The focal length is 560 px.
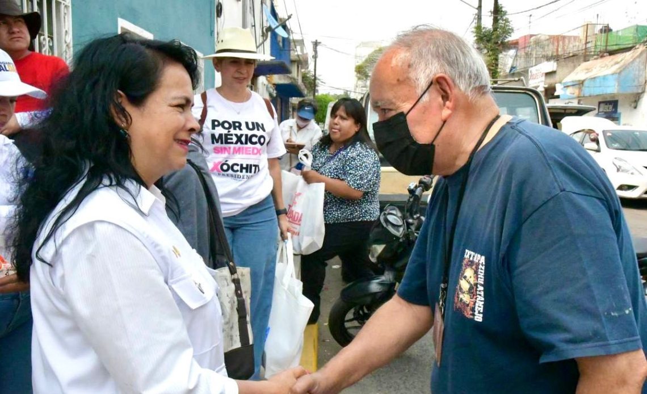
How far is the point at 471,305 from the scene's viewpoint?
55.7 inches

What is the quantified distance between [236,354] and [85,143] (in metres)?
1.29

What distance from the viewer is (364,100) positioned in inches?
281

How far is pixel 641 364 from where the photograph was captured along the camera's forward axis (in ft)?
3.92

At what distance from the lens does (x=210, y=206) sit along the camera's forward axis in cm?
249

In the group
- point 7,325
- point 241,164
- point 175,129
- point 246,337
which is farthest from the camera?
point 241,164

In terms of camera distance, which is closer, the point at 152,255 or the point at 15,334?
the point at 152,255

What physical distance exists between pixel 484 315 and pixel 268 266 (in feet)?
7.26

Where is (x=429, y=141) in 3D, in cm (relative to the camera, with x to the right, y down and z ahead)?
(31, -16, 162)

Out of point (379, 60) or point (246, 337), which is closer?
point (379, 60)

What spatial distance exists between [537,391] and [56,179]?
1.26 metres

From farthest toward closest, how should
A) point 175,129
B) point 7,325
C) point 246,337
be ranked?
point 246,337
point 7,325
point 175,129

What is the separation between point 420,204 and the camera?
500cm

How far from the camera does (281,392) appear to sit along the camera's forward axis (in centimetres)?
170

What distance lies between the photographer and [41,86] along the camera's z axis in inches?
116

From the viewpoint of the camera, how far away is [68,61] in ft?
4.88

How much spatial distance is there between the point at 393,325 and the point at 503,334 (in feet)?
1.98

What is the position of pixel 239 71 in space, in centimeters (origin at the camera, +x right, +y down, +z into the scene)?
(-51, -77, 343)

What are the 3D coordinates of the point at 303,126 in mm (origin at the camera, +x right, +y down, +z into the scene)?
(-296, -1039, 8227)

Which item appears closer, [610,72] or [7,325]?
[7,325]

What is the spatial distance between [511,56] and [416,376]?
3535cm

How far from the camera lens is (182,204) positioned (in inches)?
91.4

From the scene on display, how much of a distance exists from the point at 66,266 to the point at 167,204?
0.99 metres
